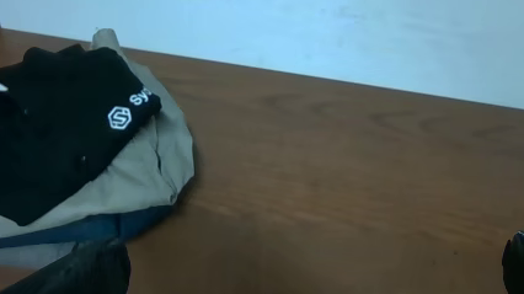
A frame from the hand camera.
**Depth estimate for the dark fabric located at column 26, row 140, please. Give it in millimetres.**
Maybe 398mm.

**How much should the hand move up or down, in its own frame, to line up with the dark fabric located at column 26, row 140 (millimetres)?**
Go 129mm down.

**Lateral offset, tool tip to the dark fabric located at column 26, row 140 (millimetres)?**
That's 294mm to the left.

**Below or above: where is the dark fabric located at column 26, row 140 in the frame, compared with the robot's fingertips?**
In the frame, the dark fabric located at column 26, row 140 is above the robot's fingertips.

